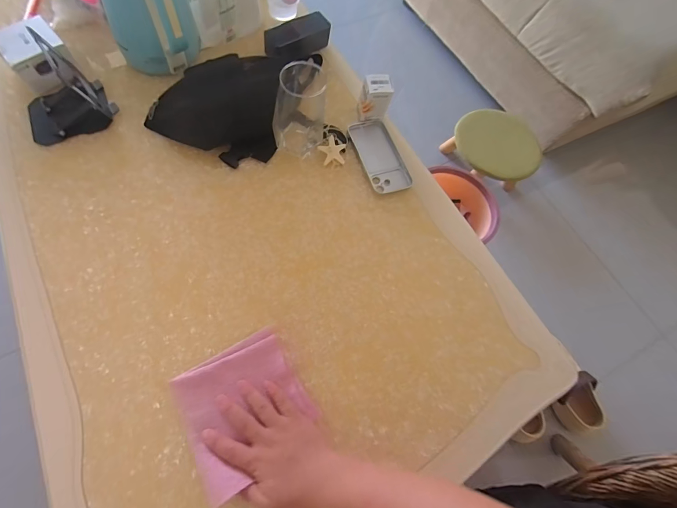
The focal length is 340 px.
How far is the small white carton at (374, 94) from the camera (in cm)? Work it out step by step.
Edge pixels: (381, 73), (370, 119)
Physical span ≈ 8.7 cm
Span in the image = √((381 - 370)² + (119 - 73)²) = 47 px
Distance from the camera = focal length · physical span / span in the image = 340 · 8.7 / 47 = 62.9 cm
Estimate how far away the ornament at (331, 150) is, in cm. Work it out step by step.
Edge pixels: (329, 136), (329, 164)
Physical span ≈ 5.0 cm
Span in the image = 164 - 136 = 28 px
Distance from the camera = focal length · physical span / span in the image = 340 · 5.0 / 28 = 60.7 cm
